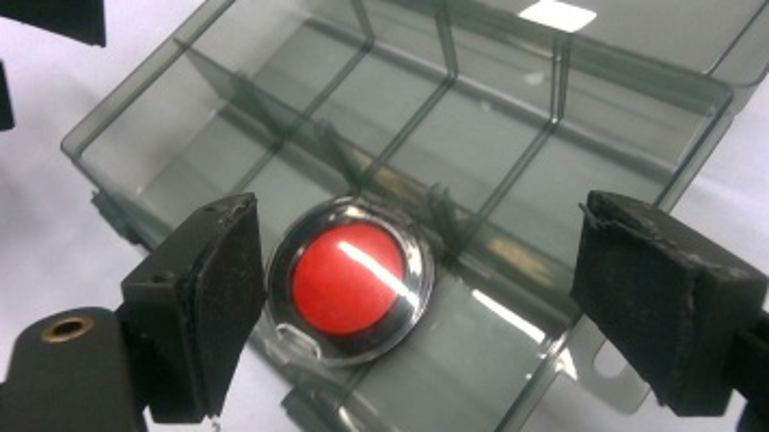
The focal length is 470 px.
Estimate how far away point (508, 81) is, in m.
0.190
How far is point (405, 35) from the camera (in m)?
0.215
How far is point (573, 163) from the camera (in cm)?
16.8
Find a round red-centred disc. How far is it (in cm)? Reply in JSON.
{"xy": [346, 281], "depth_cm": 16.2}
